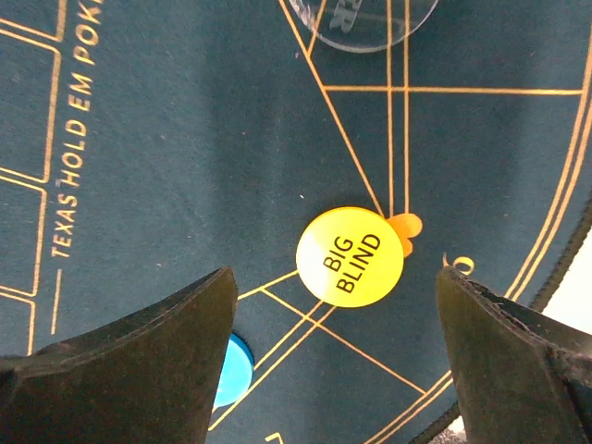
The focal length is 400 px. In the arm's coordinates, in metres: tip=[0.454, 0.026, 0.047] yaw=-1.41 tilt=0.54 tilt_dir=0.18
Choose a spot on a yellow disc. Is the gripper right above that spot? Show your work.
Yellow disc: at (351, 250)
Spot straight below the gripper: (336, 238)
Offset right in the image ≈ 0.007 m
Offset up in the image ≈ -0.005 m
Image right, in the arm's axes = (cos(yaw), sin(yaw)) = (cos(-1.41), sin(-1.41)) = (0.160, -0.987)
Image up, in the arm's axes = (-sin(yaw), cos(yaw)) = (0.987, 0.160)
Move = offset right × image right + offset up × image up = 0.007 × (0.160, -0.987) + (-0.005) × (0.987, 0.160) = (-0.004, -0.008) m
New position = tip + move = (0.454, 0.026) + (-0.004, -0.008) = (0.450, 0.018) m
Length of the move = √((-0.004)² + (-0.008)²) = 0.009 m
Lined up (within 0.02 m)? 0.009 < 0.02, so yes
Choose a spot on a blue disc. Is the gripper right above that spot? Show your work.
Blue disc: at (239, 360)
Spot straight below the gripper: (336, 238)
Offset right in the image ≈ -0.051 m
Offset up in the image ≈ -0.068 m
Image right, in the arm's axes = (cos(yaw), sin(yaw)) = (cos(-1.41), sin(-1.41)) = (0.160, -0.987)
Image up, in the arm's axes = (-sin(yaw), cos(yaw)) = (0.987, 0.160)
Move = offset right × image right + offset up × image up = -0.051 × (0.160, -0.987) + (-0.068) × (0.987, 0.160) = (-0.075, 0.039) m
New position = tip + move = (0.454, 0.026) + (-0.075, 0.039) = (0.379, 0.065) m
Length of the move = √((-0.075)² + 0.039²) = 0.085 m
Lined up (within 0.02 m)? 0.085 ≥ 0.02, so no
